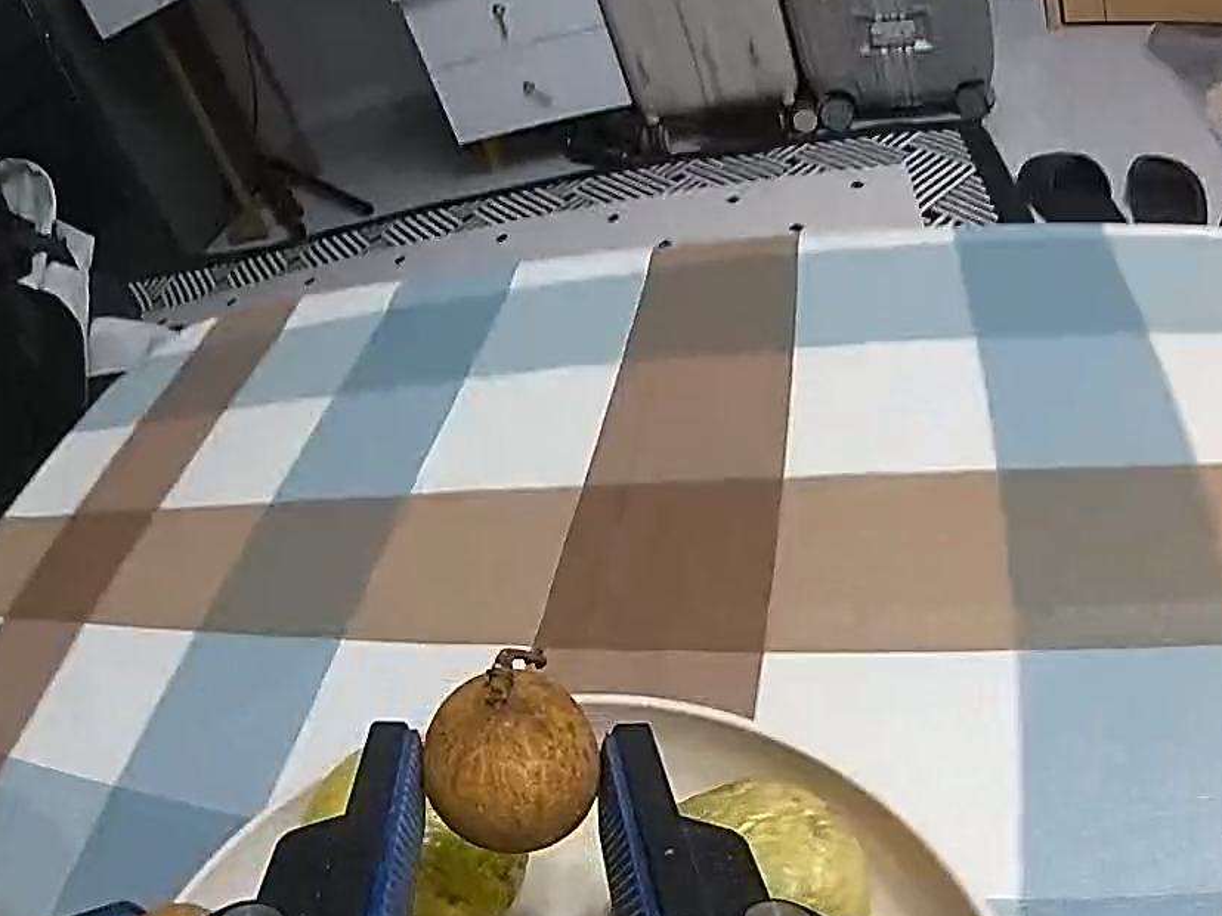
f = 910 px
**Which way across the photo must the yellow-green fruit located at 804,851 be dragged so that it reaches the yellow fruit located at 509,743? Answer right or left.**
Left

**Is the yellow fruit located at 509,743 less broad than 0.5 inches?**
No

